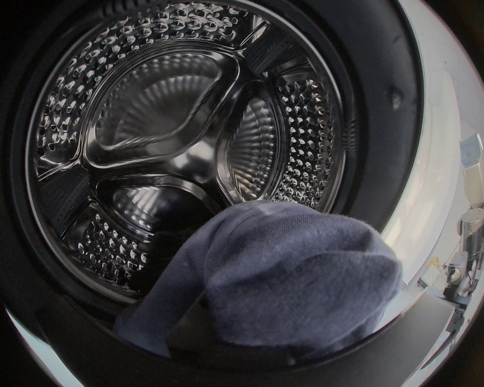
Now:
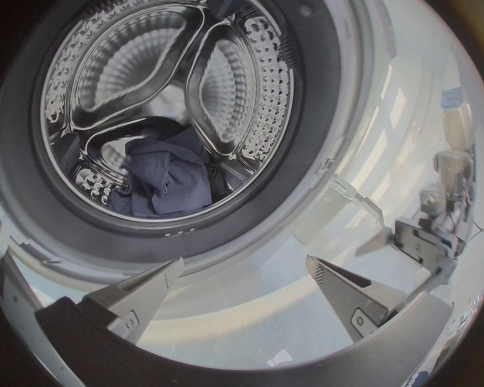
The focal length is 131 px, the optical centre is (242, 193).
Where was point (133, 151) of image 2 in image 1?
moved
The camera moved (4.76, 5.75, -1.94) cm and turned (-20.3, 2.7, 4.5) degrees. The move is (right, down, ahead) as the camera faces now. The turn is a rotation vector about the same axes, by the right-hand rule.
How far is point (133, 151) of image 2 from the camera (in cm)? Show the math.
In image 1: it moved, so can't triangulate
Depth by eye ≈ 18.3 cm
